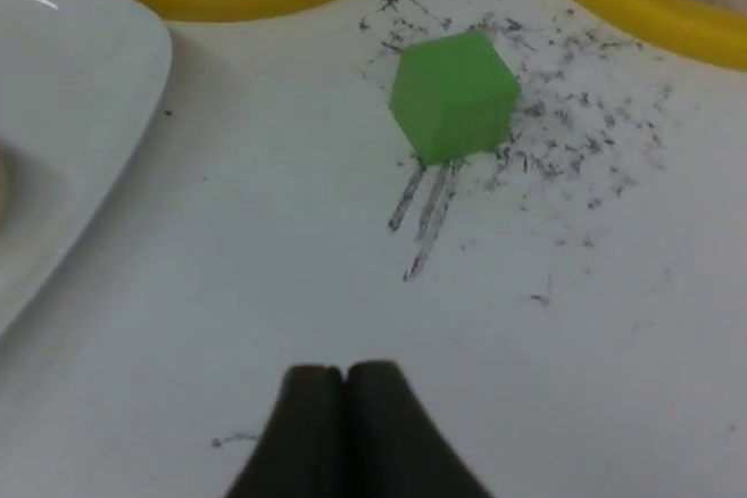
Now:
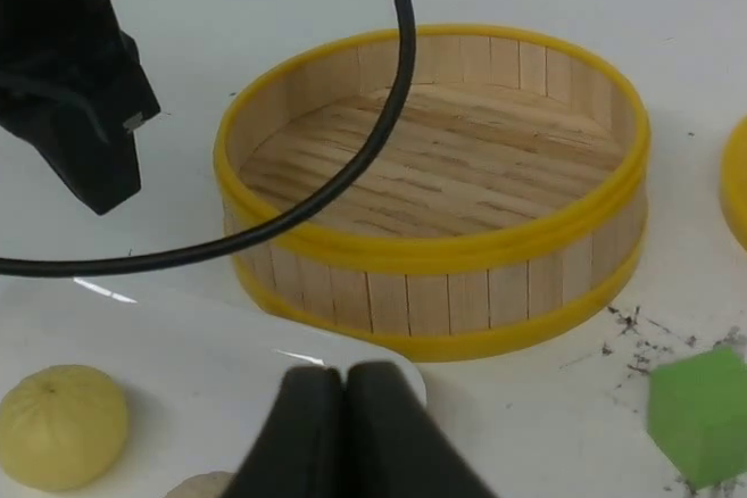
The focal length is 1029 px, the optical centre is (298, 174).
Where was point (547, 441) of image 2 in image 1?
[291, 110]
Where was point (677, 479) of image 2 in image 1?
[410, 155]
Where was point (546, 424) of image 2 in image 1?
[293, 93]
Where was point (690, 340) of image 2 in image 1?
[446, 22]
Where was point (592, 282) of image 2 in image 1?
out of view
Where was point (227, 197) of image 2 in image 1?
out of view
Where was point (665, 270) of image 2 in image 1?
out of view
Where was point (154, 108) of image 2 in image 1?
moved
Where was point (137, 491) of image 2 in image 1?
out of view
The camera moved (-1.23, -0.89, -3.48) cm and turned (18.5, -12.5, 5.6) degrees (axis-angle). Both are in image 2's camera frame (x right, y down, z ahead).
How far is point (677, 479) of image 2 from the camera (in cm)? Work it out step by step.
Match in image 1: (410, 155)
Lens distortion: small
Corrected for the turn = (410, 155) rotated by (-18.5, 12.5, -5.6) degrees = (674, 482)
Parallax in x = 674 - 677 = -3 px, too small to triangulate
Estimated depth: about 40.5 cm
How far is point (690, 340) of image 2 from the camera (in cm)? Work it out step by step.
Match in image 1: (446, 22)
Lens distortion: small
Corrected for the turn = (446, 22) rotated by (-18.5, 12.5, -5.6) degrees = (689, 333)
Parallax in y = 333 - 340 = -7 px, too small to triangulate
Estimated depth: about 46.7 cm
